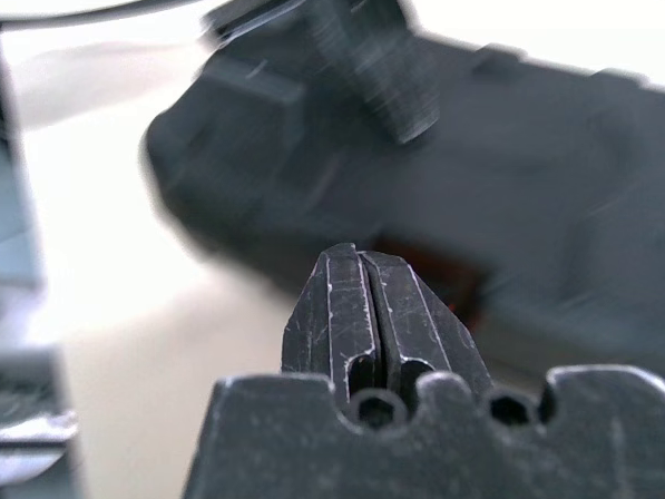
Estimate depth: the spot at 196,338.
about 19.8 cm
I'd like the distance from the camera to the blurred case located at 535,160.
about 15.1 cm
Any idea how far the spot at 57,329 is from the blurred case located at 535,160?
about 21.7 cm
